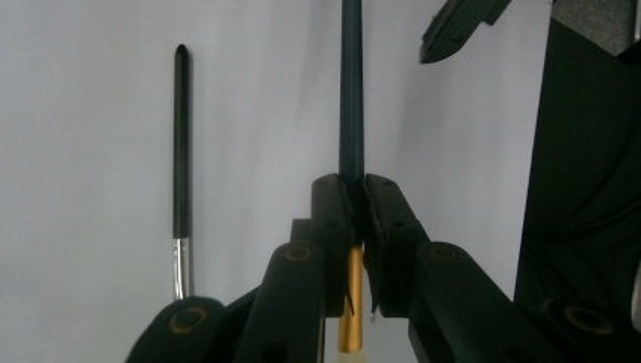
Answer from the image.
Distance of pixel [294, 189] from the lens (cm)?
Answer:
Estimated at 18 cm.
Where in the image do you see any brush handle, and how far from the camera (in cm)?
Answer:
[351, 106], 9 cm
